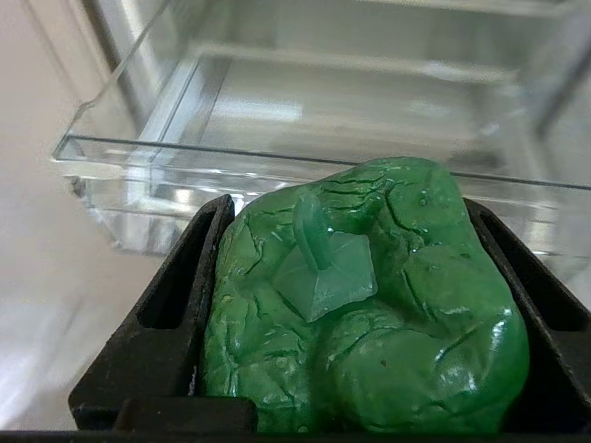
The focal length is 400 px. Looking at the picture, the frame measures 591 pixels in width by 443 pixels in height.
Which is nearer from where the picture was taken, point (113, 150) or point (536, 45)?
point (113, 150)

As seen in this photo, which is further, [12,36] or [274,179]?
[12,36]

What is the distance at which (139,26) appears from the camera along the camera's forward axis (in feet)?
1.592

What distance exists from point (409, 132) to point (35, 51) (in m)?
0.514

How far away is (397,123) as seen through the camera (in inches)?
21.22

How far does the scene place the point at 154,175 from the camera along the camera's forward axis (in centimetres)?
32.3

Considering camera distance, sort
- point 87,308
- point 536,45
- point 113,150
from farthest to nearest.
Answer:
point 87,308, point 536,45, point 113,150

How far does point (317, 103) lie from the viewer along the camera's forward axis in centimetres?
54.8

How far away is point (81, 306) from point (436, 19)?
122.4 cm

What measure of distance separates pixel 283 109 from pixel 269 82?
0.133 feet

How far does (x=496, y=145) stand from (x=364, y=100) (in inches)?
7.20

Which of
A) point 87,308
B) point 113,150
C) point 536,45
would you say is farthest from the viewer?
point 87,308

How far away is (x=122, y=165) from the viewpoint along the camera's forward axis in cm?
31.3

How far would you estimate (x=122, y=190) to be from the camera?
0.345 metres

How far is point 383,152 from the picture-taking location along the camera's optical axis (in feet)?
1.763

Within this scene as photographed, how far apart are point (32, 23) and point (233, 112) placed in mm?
265

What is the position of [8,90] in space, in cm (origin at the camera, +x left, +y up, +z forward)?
(42.3, 19.3, 60.5)

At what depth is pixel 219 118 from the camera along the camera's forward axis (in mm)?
569

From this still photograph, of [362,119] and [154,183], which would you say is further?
[362,119]

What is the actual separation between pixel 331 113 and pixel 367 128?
5.4 centimetres

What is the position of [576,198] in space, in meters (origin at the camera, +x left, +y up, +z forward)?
(-0.218, 0.018, 0.298)

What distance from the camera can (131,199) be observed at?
0.356 meters

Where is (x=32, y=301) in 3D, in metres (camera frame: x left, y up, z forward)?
(0.798, -0.242, 1.244)
